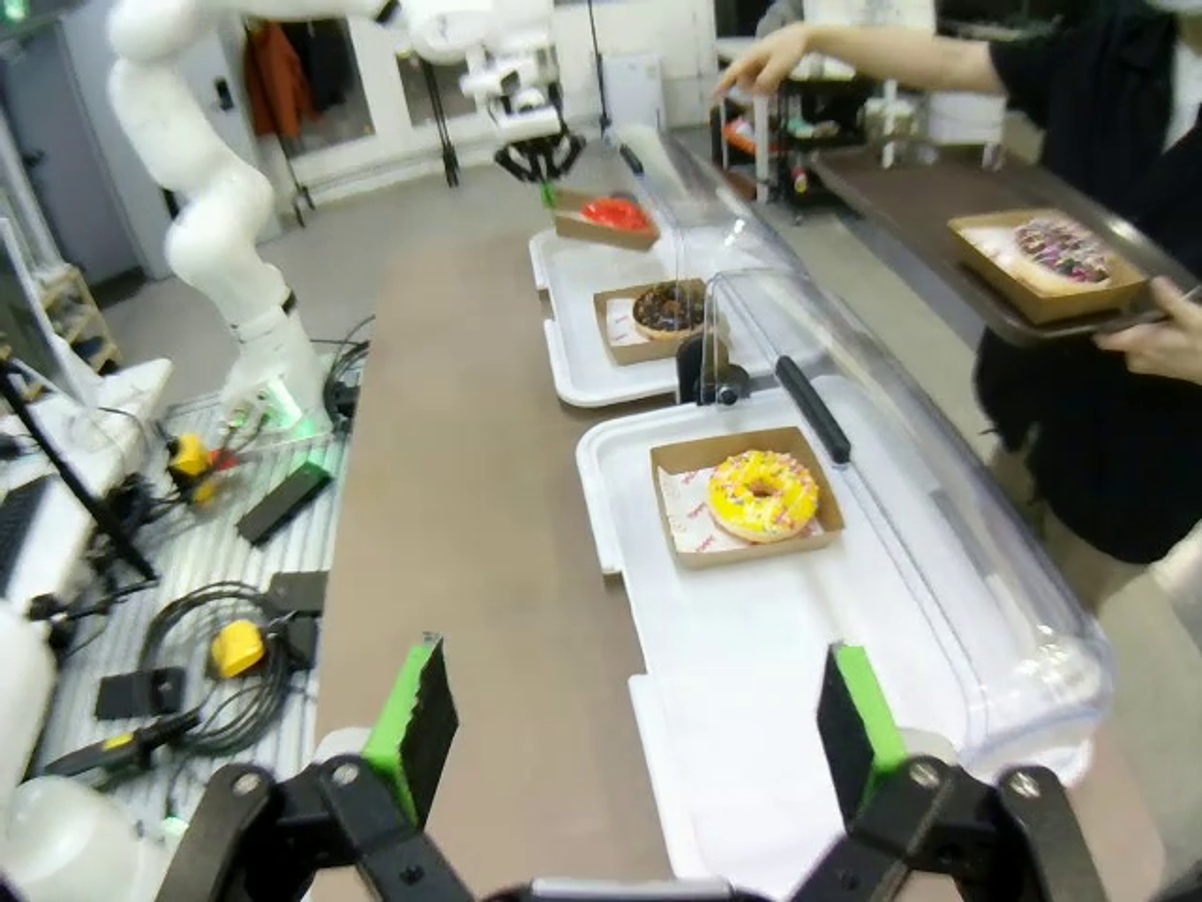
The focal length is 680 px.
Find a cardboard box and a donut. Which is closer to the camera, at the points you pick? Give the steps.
Cardboard box: pixel (707, 451), depth ≈ 62.1 cm
Donut: pixel (761, 498), depth ≈ 56.1 cm
Comparison: 56.1 < 62.1
Closer to the camera: donut
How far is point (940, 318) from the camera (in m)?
2.28
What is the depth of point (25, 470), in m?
0.96
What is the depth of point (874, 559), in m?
0.53
